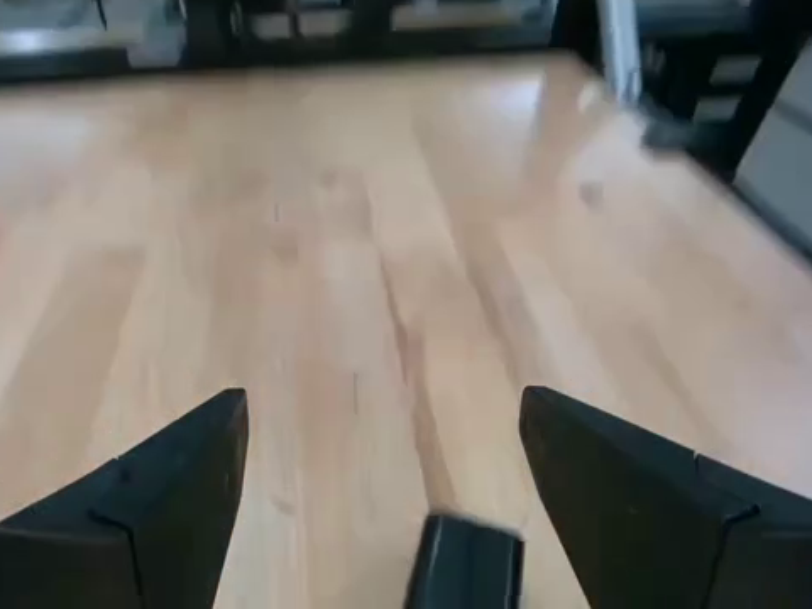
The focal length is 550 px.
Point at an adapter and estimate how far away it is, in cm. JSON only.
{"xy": [462, 567], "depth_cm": 18.5}
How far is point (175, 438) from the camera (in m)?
0.082
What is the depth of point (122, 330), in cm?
28.8
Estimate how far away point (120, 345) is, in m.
0.279
